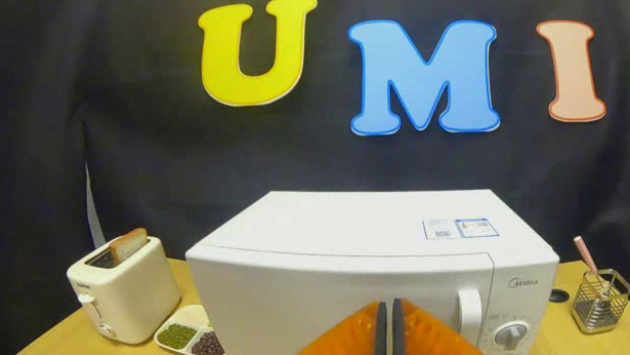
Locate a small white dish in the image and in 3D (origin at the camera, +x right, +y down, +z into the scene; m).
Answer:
[191,336], at (-0.230, 0.304, 0.490)

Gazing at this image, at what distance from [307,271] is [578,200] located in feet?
2.345

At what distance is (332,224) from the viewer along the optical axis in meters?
0.406

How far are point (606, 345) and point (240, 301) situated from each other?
537 mm

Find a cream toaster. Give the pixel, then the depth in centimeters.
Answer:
(122, 289), 45.2 centimeters

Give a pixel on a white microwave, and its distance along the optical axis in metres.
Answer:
(363,281), 0.288 metres

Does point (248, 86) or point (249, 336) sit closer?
point (249, 336)

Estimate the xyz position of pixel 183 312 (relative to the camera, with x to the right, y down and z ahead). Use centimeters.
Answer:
(-26.5, 28.7, 56.0)

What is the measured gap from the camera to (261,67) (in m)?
0.772

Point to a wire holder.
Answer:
(600, 300)

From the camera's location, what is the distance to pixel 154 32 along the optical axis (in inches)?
32.31

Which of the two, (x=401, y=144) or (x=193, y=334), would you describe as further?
(x=401, y=144)

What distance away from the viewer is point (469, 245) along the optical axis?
1.000 feet

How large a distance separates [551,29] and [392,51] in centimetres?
40.6

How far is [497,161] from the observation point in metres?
0.680

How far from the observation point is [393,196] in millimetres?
509

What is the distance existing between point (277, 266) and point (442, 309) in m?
0.163

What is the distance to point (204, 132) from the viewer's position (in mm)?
816

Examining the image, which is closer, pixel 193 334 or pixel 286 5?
pixel 193 334

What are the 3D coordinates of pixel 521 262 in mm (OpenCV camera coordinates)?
(187, 94, 259)

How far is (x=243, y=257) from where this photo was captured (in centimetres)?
32.5
